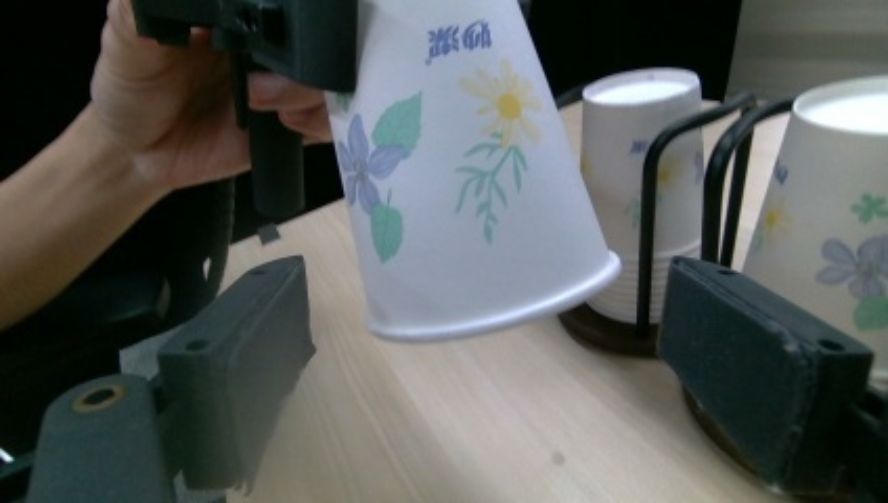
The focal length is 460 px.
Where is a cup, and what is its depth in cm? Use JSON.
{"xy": [484, 256], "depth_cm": 9.6}
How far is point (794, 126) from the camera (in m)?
0.14
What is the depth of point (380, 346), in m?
0.31
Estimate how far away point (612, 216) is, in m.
0.23
